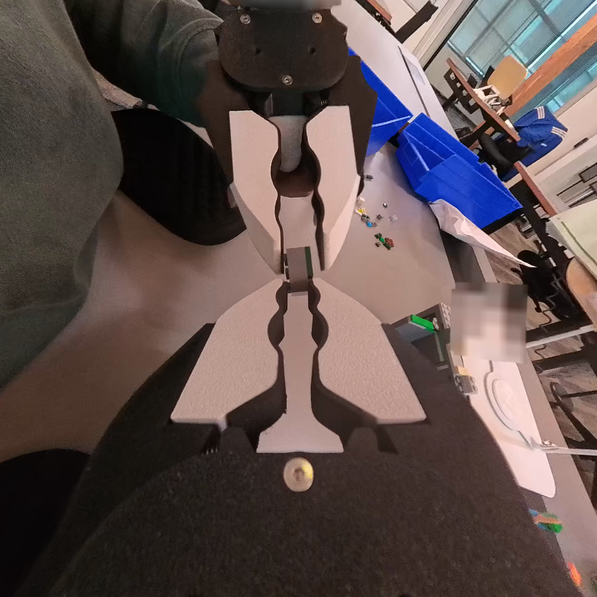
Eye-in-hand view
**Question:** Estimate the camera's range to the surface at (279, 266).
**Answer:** ~0.142 m

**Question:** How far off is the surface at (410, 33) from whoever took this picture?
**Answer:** ~2.495 m

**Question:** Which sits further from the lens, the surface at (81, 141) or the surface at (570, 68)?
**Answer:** the surface at (570, 68)

